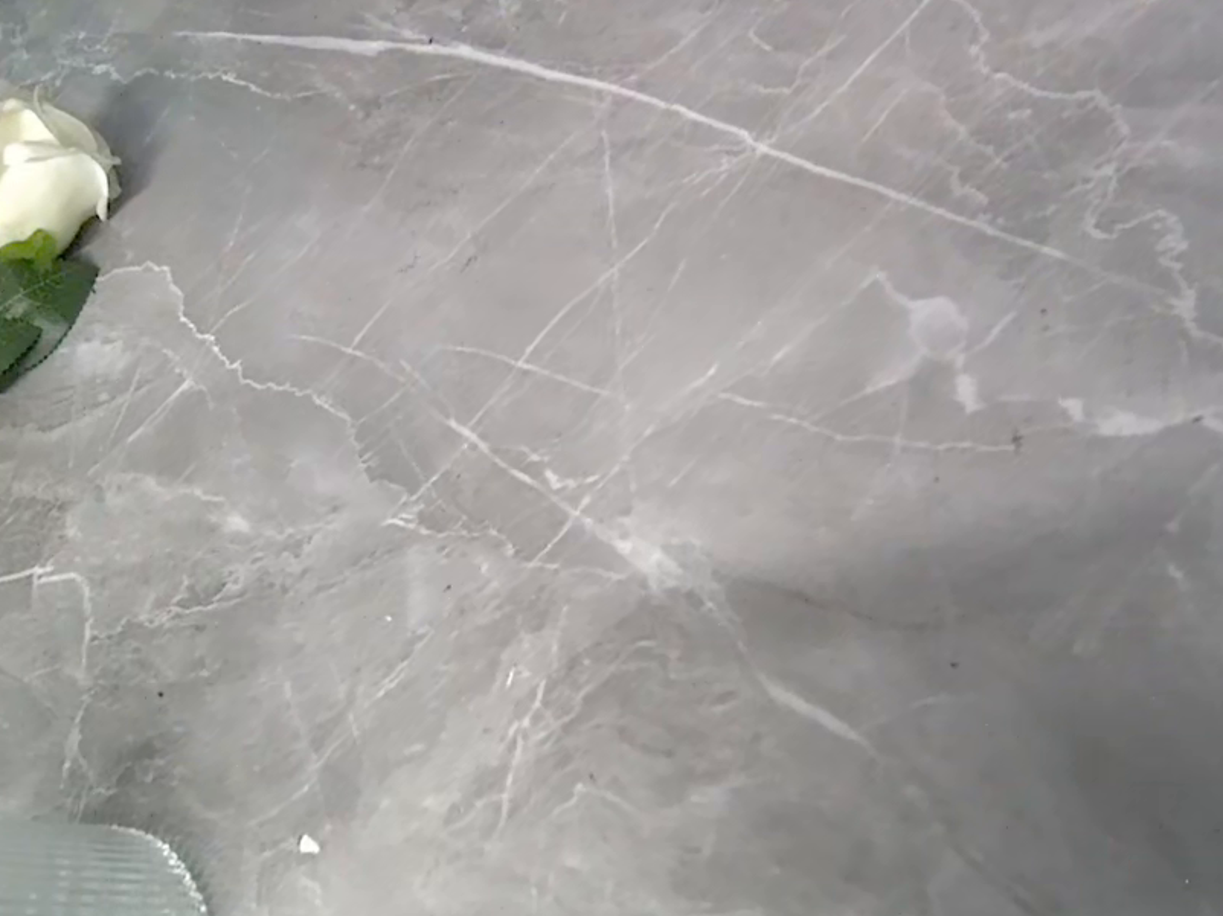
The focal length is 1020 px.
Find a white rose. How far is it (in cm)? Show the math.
Position in the image: (54, 191)
Opposite edges: (17, 240), (60, 110)
Size in pixels = sqrt((60 - 17)^2 + (240 - 110)^2) = 137 px
Actual size: about 4.5 cm
Depth = focal length * actual size / size in pixels = 1020 * 4.5 / 137 = 33.5 cm
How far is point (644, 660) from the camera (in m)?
0.215
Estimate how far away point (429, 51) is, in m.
0.323
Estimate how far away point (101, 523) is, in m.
0.324
